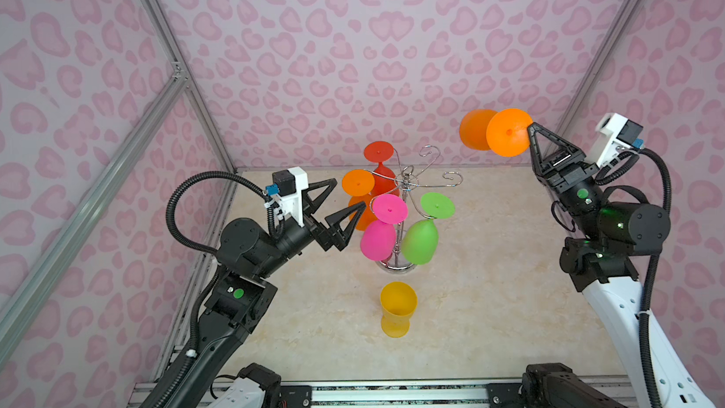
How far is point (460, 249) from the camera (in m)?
1.012
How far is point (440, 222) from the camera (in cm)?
107.2
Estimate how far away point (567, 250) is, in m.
0.534
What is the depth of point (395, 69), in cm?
97.9
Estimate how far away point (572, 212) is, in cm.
51.8
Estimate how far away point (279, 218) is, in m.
0.513
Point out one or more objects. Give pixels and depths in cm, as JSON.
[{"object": "red wine glass", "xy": [380, 152], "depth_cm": 81.5}, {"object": "pink wine glass", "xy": [390, 210], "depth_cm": 68.9}]
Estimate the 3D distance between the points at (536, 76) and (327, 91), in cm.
64.1
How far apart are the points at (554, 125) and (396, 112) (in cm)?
55.2
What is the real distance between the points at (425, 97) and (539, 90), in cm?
35.5
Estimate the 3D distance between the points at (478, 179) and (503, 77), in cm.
35.7
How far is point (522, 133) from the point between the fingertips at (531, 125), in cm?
1.8
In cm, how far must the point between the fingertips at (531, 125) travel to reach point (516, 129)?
2.3
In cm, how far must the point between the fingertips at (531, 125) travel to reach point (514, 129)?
2.5
